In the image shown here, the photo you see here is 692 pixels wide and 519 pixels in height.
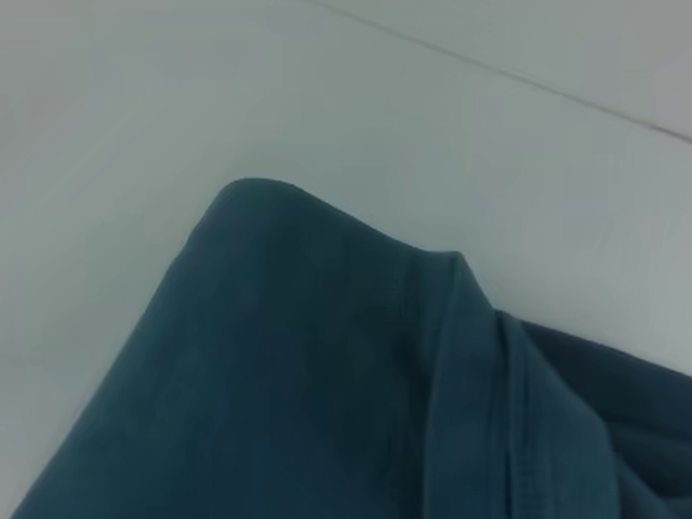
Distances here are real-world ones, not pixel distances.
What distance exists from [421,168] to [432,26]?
6.3cm

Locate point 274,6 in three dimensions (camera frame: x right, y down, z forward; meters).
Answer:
(-0.025, -0.088, 0.397)

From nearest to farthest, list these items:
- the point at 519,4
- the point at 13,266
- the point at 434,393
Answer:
the point at 434,393, the point at 13,266, the point at 519,4

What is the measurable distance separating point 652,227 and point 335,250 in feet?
0.294

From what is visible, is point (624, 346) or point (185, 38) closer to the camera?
point (624, 346)

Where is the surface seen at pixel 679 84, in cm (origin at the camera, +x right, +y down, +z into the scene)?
(10.2, -5.4, 36.0)

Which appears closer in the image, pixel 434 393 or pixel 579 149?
pixel 434 393

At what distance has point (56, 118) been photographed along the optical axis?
37.3 centimetres

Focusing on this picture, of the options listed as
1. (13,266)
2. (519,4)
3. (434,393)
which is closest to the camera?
(434,393)

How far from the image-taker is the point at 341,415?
28.8 centimetres

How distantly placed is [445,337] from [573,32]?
0.432 ft

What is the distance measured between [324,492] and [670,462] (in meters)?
0.085

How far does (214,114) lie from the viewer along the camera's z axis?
36.8cm

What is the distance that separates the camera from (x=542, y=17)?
1.257 ft

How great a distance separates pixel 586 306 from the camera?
0.312 meters

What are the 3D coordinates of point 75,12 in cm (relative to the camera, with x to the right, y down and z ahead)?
(-9.7, -8.9, 40.6)

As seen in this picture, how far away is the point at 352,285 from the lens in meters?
0.311

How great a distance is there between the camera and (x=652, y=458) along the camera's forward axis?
28.1 cm

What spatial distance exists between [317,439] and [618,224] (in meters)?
0.110

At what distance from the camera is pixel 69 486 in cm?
27.8

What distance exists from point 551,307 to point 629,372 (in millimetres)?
28

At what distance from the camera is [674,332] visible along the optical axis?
305 millimetres

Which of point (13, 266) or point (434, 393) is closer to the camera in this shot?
point (434, 393)
